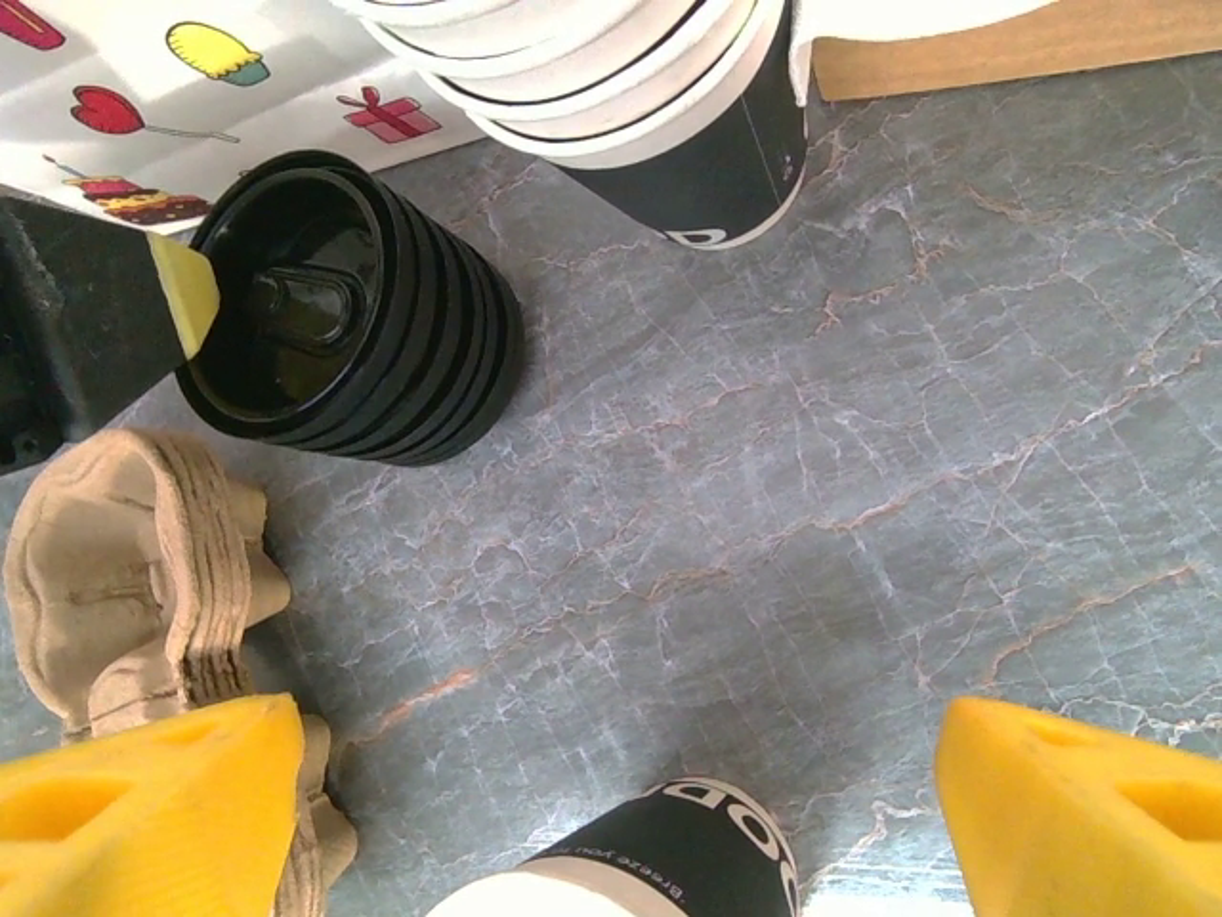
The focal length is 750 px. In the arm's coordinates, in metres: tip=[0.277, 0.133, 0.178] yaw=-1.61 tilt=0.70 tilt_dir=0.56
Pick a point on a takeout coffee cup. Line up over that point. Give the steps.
Takeout coffee cup: at (640, 860)
Where the gripper would land: (836, 610)
Offset right in the picture ≈ -0.032 m
Offset up in the picture ≈ -0.051 m
Picture right, in the arm's axes = (cos(yaw), sin(yaw)) = (cos(-1.61), sin(-1.61)) = (-0.039, -0.999)
Picture up, in the arm's axes = (-sin(yaw), cos(yaw)) = (0.999, -0.039)
Move = offset right * picture right + offset up * picture up = -0.032 * (-0.039, -0.999) + (-0.051) * (0.999, -0.039) = (-0.050, 0.034) m
Target = tip + move = (0.277, 0.133) + (-0.050, 0.034) = (0.227, 0.167) m
Length of the move = sqrt((-0.050)^2 + 0.034^2) = 0.060 m
Lined up to begin with (within 0.02 m)? 0.060 >= 0.02, so no
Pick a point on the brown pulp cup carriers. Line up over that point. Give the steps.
Brown pulp cup carriers: at (115, 554)
Where the gripper would land: (836, 610)
Offset right in the picture ≈ -0.306 m
Offset up in the picture ≈ 0.014 m
Picture right, in the arm's axes = (cos(yaw), sin(yaw)) = (cos(-1.61), sin(-1.61)) = (-0.039, -0.999)
Picture up, in the arm's axes = (-sin(yaw), cos(yaw)) = (0.999, -0.039)
Move = offset right * picture right + offset up * picture up = -0.306 * (-0.039, -0.999) + 0.014 * (0.999, -0.039) = (0.026, 0.305) m
Target = tip + move = (0.277, 0.133) + (0.026, 0.305) = (0.303, 0.438) m
Length of the move = sqrt(0.026^2 + 0.305^2) = 0.306 m
Lined up to begin with (within 0.02 m)? 0.306 >= 0.02, so no
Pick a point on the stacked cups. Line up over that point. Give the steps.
Stacked cups: at (652, 115)
Where the gripper would land: (836, 610)
Offset right in the picture ≈ -0.016 m
Offset up in the picture ≈ 0.112 m
Picture right, in the arm's axes = (cos(yaw), sin(yaw)) = (cos(-1.61), sin(-1.61)) = (-0.039, -0.999)
Picture up, in the arm's axes = (-sin(yaw), cos(yaw)) = (0.999, -0.039)
Move = offset right * picture right + offset up * picture up = -0.016 * (-0.039, -0.999) + 0.112 * (0.999, -0.039) = (0.113, 0.012) m
Target = tip + move = (0.277, 0.133) + (0.113, 0.012) = (0.390, 0.145) m
Length of the move = sqrt(0.113^2 + 0.012^2) = 0.114 m
Lined up to begin with (within 0.02 m)? 0.114 >= 0.02, so no
